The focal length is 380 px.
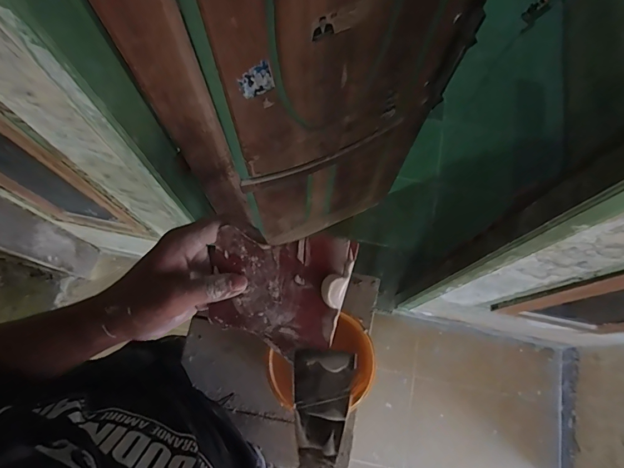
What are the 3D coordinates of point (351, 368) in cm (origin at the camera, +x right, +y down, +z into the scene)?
(3.2, 10.9, 30.9)

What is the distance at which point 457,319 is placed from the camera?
167.5cm

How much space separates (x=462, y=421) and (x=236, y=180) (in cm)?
143.7

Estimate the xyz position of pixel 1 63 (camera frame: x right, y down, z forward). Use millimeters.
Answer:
(-440, -243, 542)

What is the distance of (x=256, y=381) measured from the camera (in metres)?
0.712

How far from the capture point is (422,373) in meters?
1.736

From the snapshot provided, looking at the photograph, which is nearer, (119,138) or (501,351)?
(119,138)

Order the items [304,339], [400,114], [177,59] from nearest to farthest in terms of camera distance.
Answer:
[304,339], [177,59], [400,114]

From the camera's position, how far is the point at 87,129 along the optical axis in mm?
676

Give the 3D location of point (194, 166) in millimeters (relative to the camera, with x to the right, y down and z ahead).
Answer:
(-292, -168, 947)

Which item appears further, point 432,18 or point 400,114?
point 400,114

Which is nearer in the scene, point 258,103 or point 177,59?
point 177,59

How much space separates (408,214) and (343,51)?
1133 millimetres

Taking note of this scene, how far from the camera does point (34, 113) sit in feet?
2.155

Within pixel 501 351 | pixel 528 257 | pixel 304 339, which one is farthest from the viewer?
pixel 501 351

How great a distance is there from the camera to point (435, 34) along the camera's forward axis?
91.3cm

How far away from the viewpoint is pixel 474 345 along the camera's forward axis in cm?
171.7

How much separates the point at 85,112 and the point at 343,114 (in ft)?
2.133

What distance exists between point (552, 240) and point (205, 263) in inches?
26.99

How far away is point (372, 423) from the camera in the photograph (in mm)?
1688

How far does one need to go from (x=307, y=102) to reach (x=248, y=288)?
72.4 centimetres

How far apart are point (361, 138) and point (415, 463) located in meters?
1.386

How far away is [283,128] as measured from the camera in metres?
0.990
